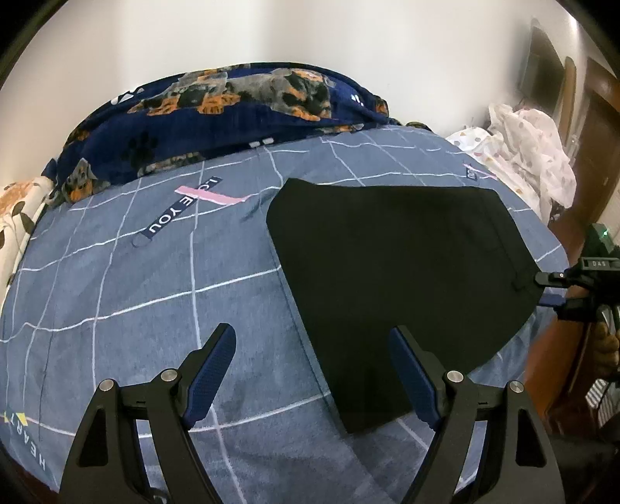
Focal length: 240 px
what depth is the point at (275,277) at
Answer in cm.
22.9
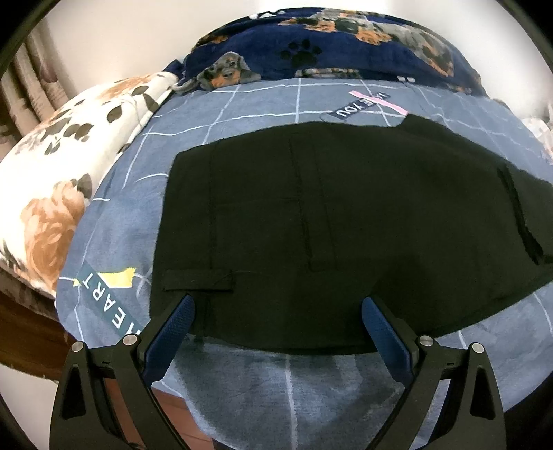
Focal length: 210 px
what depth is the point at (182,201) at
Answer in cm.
15.3
